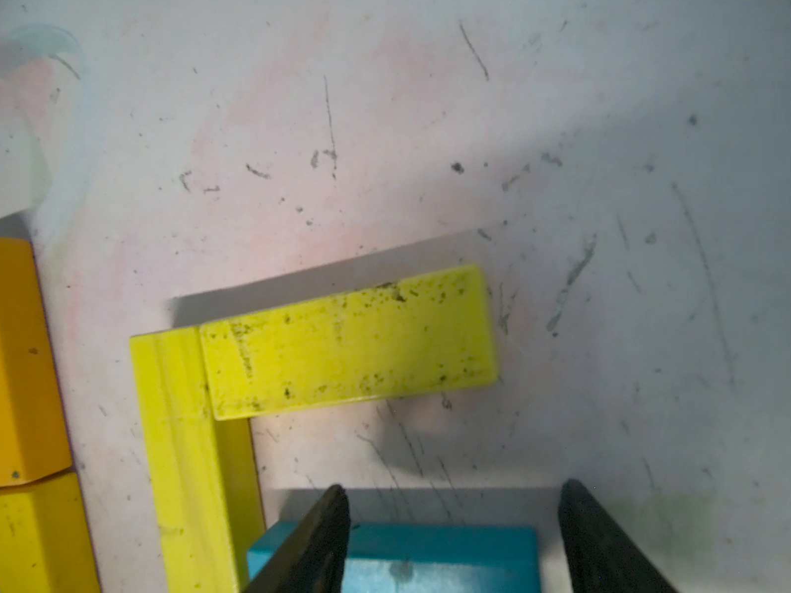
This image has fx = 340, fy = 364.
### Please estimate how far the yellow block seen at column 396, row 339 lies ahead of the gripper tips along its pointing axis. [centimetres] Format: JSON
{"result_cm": 1.7}

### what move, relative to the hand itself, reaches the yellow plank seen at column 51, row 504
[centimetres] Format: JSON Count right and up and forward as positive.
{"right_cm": -15.8, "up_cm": -3.8, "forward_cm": 2.3}

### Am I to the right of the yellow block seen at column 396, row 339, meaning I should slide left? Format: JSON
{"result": true}

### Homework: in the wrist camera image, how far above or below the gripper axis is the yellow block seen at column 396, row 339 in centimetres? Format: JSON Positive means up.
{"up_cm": 3.8}

